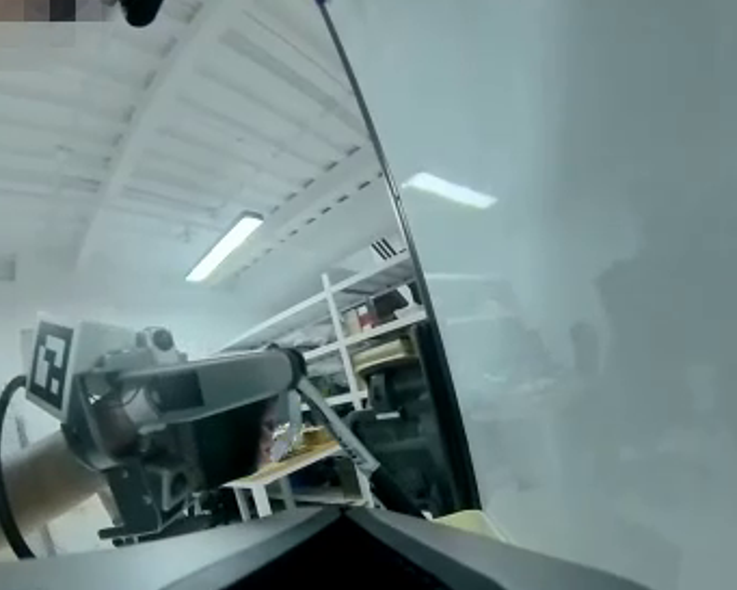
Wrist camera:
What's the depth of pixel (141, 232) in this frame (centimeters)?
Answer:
252.9 cm
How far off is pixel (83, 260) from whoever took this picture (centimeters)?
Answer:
226.3 cm
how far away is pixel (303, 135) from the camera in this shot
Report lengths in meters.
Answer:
2.225 m
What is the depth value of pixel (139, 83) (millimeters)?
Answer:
1405 mm
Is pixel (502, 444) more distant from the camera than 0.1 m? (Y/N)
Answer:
Y
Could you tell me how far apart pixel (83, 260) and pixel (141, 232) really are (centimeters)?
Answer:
57.3 cm
